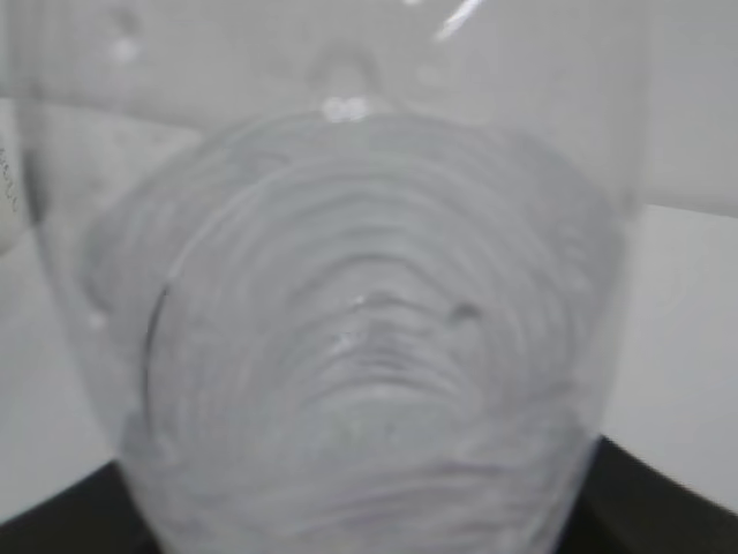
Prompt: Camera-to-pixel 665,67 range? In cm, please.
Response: 39.7

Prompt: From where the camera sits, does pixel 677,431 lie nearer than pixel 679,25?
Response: yes

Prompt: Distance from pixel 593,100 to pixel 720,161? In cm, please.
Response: 10.7

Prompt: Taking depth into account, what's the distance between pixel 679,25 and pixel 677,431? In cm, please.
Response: 26.4

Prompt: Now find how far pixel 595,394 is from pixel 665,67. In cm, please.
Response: 24.2

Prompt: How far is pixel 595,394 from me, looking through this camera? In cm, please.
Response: 30.0

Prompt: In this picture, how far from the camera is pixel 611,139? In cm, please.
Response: 41.7

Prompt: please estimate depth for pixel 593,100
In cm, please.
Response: 40.6

